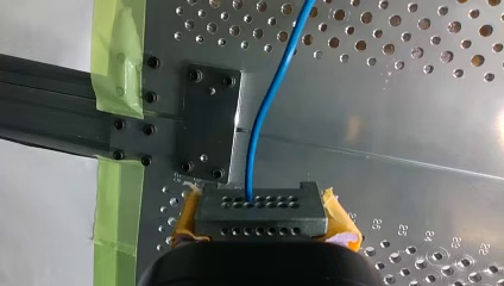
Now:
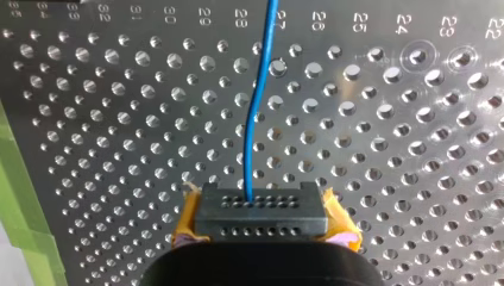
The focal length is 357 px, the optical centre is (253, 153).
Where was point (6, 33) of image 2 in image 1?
[163, 189]
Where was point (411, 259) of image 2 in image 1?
out of view
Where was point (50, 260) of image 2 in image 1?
out of view
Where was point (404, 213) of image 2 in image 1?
out of view
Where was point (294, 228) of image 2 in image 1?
moved
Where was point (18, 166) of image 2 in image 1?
[130, 275]
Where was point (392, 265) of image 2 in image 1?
out of view
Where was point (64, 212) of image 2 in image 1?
out of view
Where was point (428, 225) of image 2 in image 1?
out of view
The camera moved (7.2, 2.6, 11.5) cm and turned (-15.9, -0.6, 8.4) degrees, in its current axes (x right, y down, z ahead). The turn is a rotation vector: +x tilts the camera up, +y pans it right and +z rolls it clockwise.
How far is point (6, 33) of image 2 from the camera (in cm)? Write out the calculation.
Match in image 1: (163, 189)
Lens distortion: small
Without the rotation = (163, 189) rotated by (15.9, 0.6, -8.4) degrees = (165, 102)
Disparity in x = 165 − 6 = 159 px
Pixels from centre = 165 − 253 = -88 px
Depth = (focal length × move right − pixels from centre × move ahead) / disparity = (357 × 7.2 − (-88) × 11.5) / 159 = (2570.4 − (-1012)) / 159 = 3582.4 / 159 = 22.5 cm
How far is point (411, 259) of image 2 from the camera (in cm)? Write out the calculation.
Match in image 1: out of view, so can't triangulate
Depth ≈ 23.7 cm
